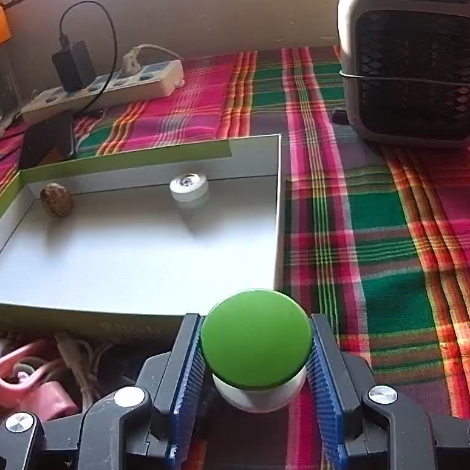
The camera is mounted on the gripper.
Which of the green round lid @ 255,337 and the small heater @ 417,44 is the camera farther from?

Probably the small heater.

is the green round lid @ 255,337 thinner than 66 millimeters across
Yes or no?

yes

